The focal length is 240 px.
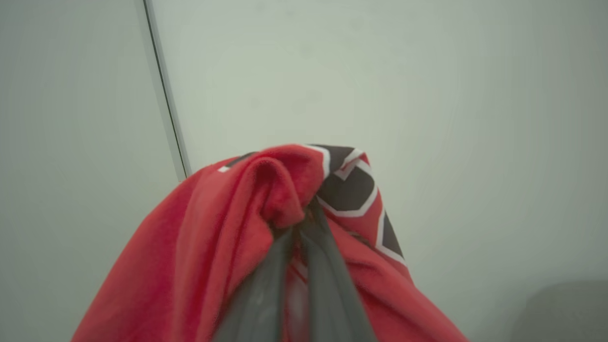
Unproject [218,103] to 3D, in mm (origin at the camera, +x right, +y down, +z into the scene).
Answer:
(-232, -181, 662)

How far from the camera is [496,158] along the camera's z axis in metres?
0.436

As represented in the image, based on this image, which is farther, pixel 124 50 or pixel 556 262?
pixel 124 50

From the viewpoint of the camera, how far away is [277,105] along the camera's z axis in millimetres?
637

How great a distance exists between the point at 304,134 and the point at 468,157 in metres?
0.365

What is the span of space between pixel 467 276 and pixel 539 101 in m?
0.371

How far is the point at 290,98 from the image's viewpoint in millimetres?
616

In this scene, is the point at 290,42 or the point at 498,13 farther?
the point at 290,42

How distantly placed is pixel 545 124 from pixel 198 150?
76.9 cm

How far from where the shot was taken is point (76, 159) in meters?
0.543

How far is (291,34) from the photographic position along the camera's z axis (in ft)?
1.886

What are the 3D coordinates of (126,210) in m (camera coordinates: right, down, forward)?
(-0.487, 0.107, 0.643)

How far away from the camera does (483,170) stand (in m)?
0.450

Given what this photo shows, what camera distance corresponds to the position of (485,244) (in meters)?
0.472

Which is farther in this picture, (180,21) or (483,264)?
(180,21)

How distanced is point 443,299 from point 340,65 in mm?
592

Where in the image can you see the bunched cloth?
(227, 239)

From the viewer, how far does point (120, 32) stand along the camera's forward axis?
0.563 metres
